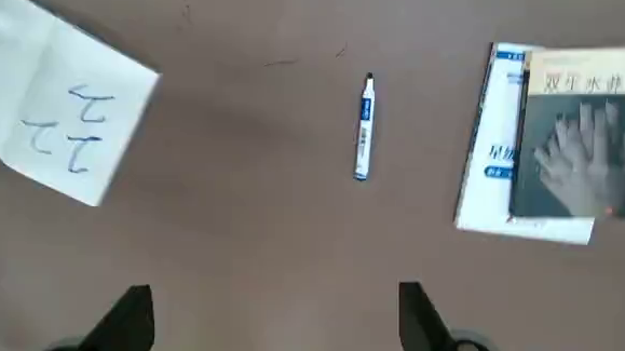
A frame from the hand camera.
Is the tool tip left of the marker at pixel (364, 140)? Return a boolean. True
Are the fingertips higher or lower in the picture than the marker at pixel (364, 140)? Lower
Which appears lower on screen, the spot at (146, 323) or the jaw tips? The spot at (146, 323)
